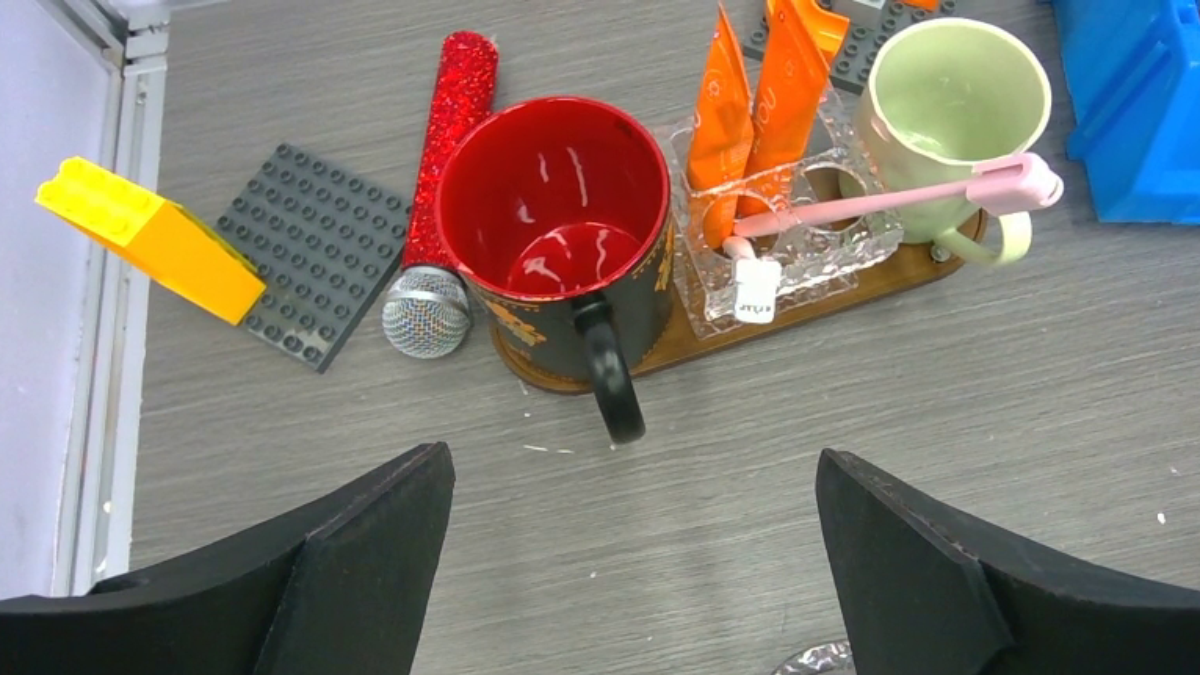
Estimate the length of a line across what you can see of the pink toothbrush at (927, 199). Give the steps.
Actual size ≈ 13.8 cm
Edges: (737, 234), (1058, 176)
Size in the image = √((1058 − 737)² + (234 − 176)²) = 326 px
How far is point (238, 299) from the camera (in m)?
0.421
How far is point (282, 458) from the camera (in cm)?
40.8
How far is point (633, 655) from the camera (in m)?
0.361
